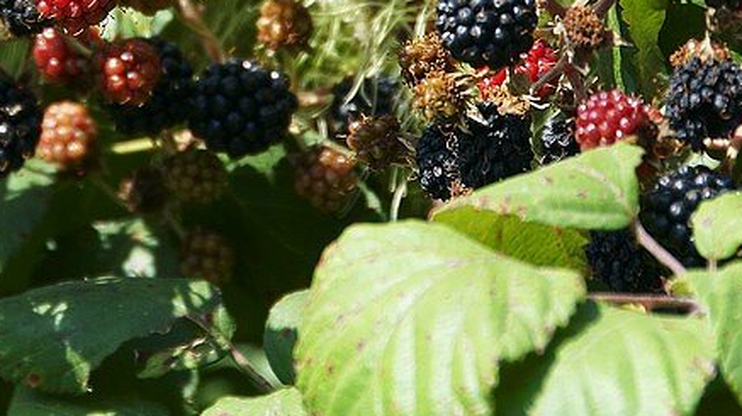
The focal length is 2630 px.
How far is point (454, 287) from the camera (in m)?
0.43
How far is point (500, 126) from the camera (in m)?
0.47
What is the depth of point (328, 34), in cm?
56.9
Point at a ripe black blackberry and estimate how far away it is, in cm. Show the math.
Location: (241, 107)
Edge pixels: (191, 107), (294, 107)
Span in pixels = 294 − 191 = 103 px
True span ≈ 2.0 cm
Distance from the camera = focal length × true span ÷ span in pixels = 2630 × 2.0 ÷ 103 = 51.1 cm
